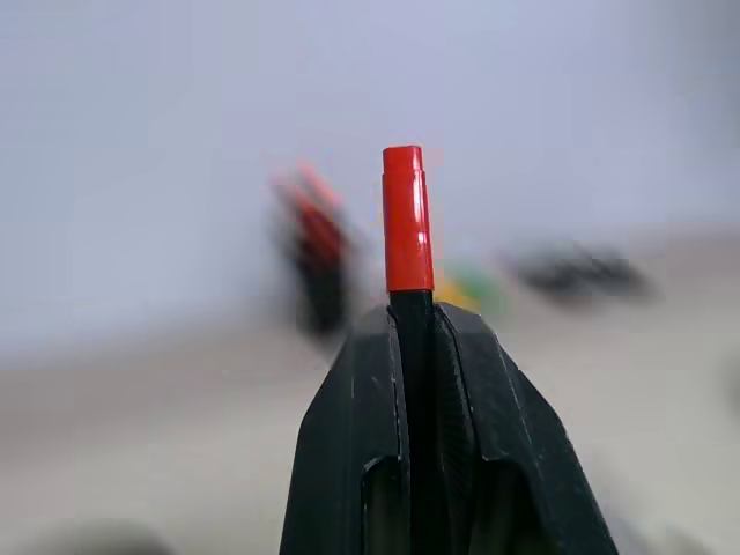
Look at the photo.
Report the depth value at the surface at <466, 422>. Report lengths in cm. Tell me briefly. The camera is 6.2 cm from the surface at <466, 422>.
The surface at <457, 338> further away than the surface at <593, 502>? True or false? True
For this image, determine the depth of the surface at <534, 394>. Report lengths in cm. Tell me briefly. The camera is 6.9 cm from the surface at <534, 394>.
